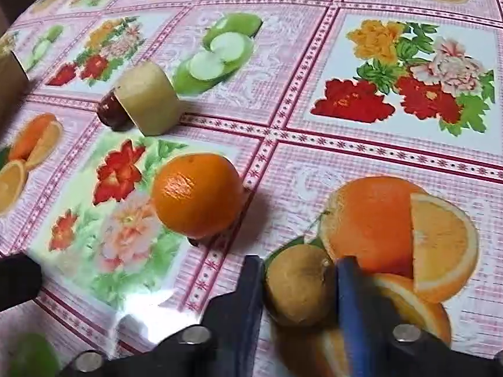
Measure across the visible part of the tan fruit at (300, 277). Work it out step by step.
Actual size ≈ 2.8 cm
Edge pixels: (300, 244), (300, 326)
Size in the image = 326 - 244 = 82 px
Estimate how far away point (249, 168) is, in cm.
16.7
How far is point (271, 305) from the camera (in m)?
0.113
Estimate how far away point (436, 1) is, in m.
0.227
